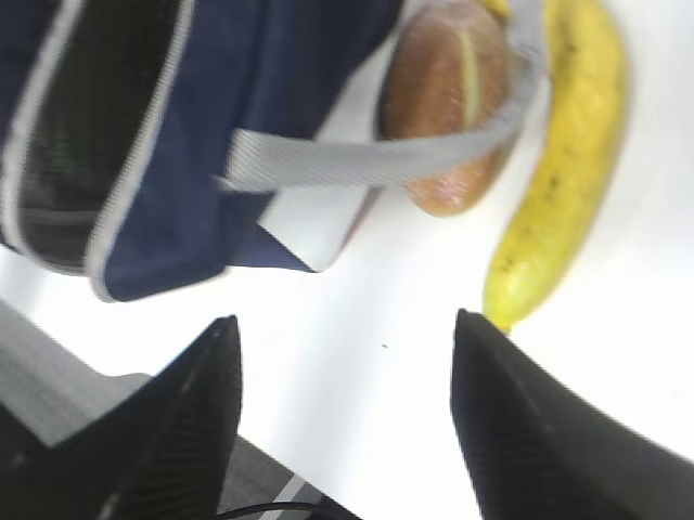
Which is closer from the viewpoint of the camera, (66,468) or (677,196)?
(66,468)

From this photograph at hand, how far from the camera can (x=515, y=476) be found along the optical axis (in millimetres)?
82

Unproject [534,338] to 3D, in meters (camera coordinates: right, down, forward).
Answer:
(0.099, 0.053, 0.288)

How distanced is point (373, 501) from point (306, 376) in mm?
86

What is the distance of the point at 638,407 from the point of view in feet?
0.875

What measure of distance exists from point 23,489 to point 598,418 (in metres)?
0.076

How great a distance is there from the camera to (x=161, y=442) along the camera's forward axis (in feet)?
0.240

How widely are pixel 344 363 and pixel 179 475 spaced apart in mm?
267

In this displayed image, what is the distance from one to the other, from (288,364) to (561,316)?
179mm

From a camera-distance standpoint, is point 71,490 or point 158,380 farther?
point 158,380

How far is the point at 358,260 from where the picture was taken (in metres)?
0.334

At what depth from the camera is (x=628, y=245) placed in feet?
0.870

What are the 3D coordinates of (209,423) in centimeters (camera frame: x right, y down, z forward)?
(-2.5, 3.3, 9.6)

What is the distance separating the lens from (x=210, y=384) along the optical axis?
9.6 cm

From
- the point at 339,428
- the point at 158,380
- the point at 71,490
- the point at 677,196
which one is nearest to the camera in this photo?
the point at 71,490

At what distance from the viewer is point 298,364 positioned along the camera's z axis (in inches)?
14.15

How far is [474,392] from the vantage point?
0.335 ft
